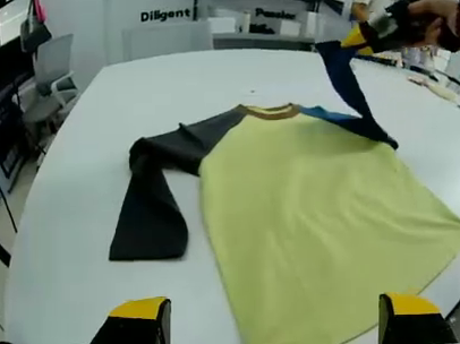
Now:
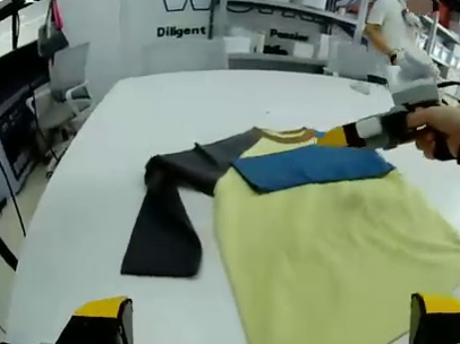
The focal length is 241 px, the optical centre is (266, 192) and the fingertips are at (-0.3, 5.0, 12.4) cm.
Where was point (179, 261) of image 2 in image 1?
[166, 244]
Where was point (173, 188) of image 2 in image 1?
[158, 170]
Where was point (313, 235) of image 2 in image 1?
[300, 212]
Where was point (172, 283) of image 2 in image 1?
[159, 266]
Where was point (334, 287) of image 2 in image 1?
[323, 265]
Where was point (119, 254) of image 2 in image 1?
[107, 240]
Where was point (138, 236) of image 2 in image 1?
[125, 221]
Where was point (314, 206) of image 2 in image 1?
[300, 183]
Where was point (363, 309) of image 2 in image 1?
[352, 287]
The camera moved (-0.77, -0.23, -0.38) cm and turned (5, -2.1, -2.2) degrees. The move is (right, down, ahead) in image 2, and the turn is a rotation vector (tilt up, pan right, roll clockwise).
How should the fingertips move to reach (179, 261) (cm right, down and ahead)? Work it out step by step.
In image 1: (166, 244)
Lens distortion: small
Without the rotation = (166, 244) rotated by (-5, 2.1, 2.2) degrees = (172, 262)
Disparity in x = 172 - 179 = -7 px, too small to triangulate
Depth by eye: about 23.2 cm
Right of the camera: about -9.0 cm
Down from the camera: about 7.3 cm
From the fingertips = (right, down, depth) - fingertips = (-9.0, 7.3, 23.2) - (-0.3, 5.0, 12.4) = (-8.7, 2.3, 10.8) cm
Between the fingers? no
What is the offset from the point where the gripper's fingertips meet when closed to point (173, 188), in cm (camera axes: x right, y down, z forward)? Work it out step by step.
In image 1: (158, 170)
Lens distortion: small
Without the rotation = (158, 170) rotated by (-5, 2.1, 2.2) degrees = (169, 187)
Disparity in x = 169 - 173 = -4 px, too small to triangulate
Depth by eye: about 31.4 cm
Right of the camera: about -12.7 cm
Down from the camera: about -0.5 cm
From the fingertips = (right, down, depth) - fingertips = (-12.7, -0.5, 31.4) - (-0.3, 5.0, 12.4) = (-12.4, -5.5, 19.0) cm
Between the fingers? no
